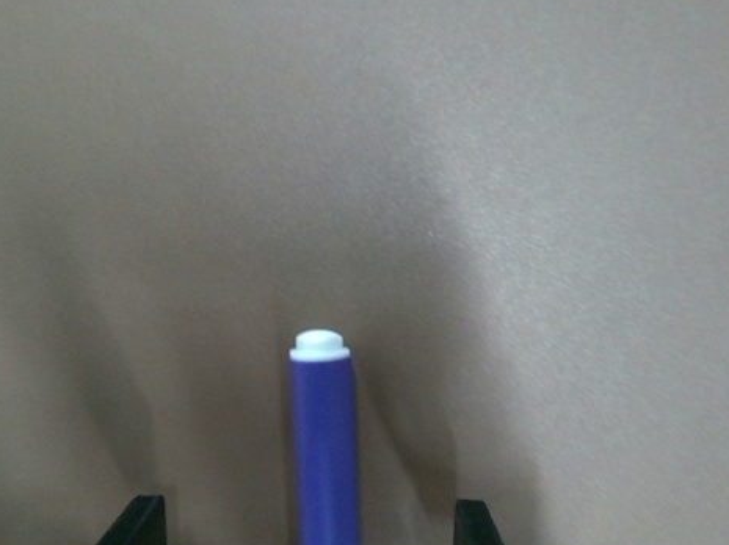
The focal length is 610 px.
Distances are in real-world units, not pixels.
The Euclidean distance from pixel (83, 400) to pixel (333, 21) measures 0.12 metres.
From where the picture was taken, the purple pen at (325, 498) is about 0.15 metres away.
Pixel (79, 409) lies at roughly 0.16 metres from the camera.
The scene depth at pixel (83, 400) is 0.16 metres.
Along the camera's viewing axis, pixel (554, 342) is 0.15 metres out.
